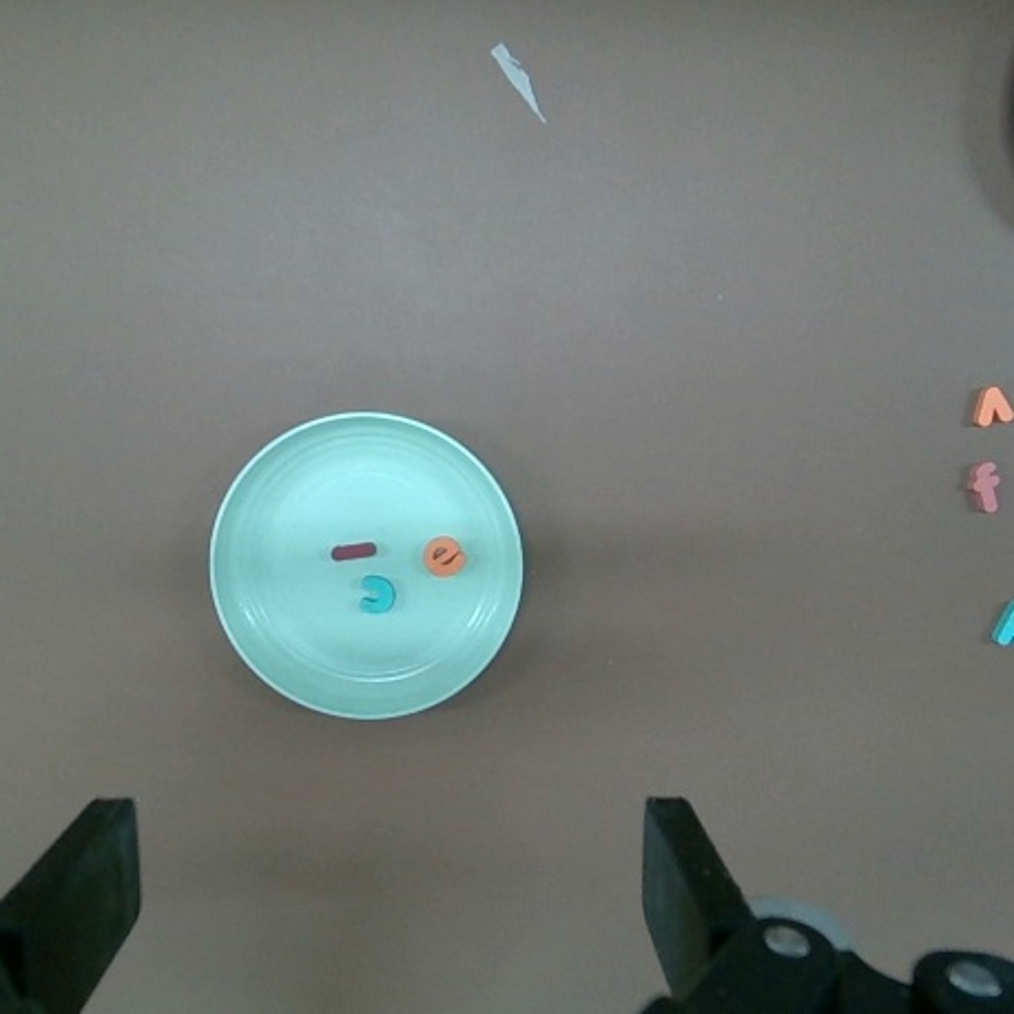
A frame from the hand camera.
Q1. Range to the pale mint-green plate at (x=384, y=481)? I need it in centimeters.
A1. Depth: 55.1 centimeters.

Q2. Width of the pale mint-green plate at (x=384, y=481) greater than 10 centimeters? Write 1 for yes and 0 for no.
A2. 1

